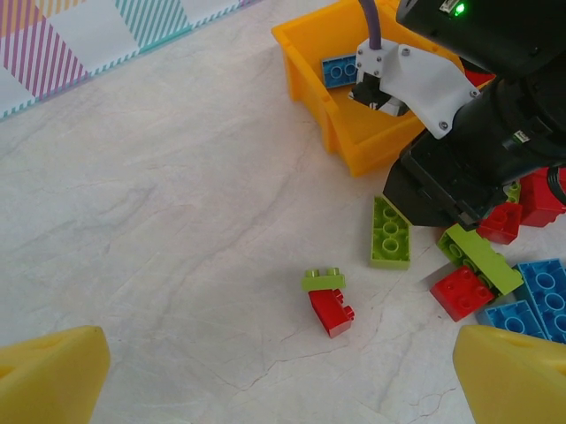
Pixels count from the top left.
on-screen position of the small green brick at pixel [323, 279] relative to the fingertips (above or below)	Above.
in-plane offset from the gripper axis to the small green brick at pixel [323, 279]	Right: 3 cm / down: 8 cm.
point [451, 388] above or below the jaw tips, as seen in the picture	Below.
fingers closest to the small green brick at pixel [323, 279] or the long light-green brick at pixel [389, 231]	The small green brick.
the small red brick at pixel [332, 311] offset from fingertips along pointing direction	13 cm.
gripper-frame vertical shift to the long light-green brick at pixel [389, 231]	Down: 8 cm.
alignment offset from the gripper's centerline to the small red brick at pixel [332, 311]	Right: 4 cm / down: 11 cm.
